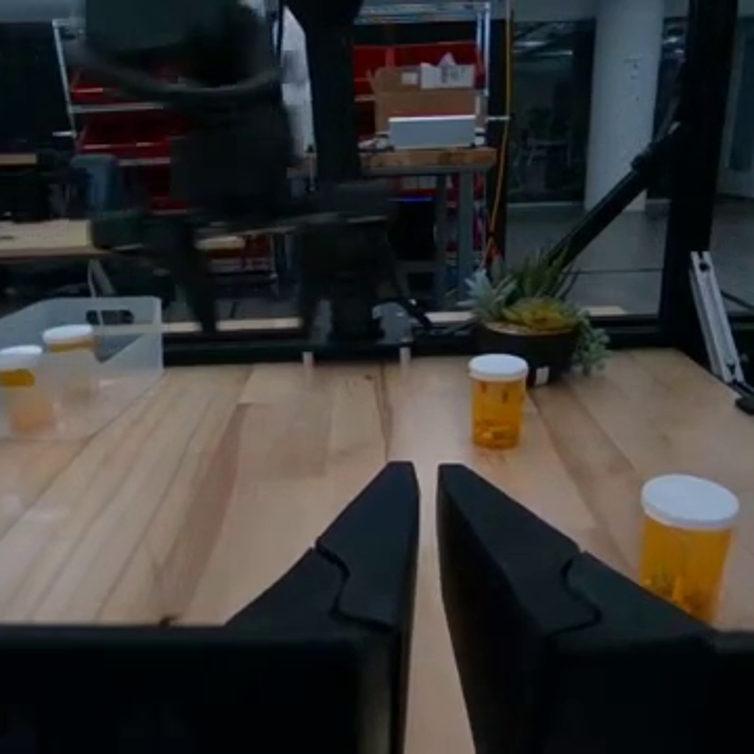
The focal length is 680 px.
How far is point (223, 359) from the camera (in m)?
0.763
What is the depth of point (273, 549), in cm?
42.6
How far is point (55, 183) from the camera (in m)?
2.712
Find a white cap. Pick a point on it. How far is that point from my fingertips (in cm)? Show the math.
Where the fingertips would meet: at (439, 500), depth ~ 11.0 cm
White cap: at (690, 503), depth ~ 33.7 cm
Ahead = object depth - fingertip depth = 33.7 - 11.0 = 22.7 cm
Right of the fingertips ~ 14.6 cm
Down from the fingertips ~ 4.2 cm
Distance = sqrt(ahead**2 + right**2 + down**2) = sqrt(22.7**2 + 14.6**2 + 4.2**2) = 27.3 cm
